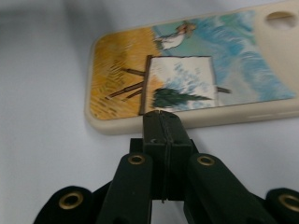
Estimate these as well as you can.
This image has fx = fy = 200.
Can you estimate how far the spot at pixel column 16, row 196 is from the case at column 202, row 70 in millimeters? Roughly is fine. 133 millimeters.
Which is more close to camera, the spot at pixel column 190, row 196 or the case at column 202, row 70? The spot at pixel column 190, row 196.
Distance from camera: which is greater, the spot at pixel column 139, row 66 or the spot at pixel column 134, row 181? The spot at pixel column 139, row 66.
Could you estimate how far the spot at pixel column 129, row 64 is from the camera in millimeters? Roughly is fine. 133 millimeters.
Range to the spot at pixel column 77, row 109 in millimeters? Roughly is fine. 138 millimeters.
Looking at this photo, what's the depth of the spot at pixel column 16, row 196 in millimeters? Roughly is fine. 114 millimeters.
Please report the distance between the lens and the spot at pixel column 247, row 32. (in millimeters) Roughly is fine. 134 millimeters.
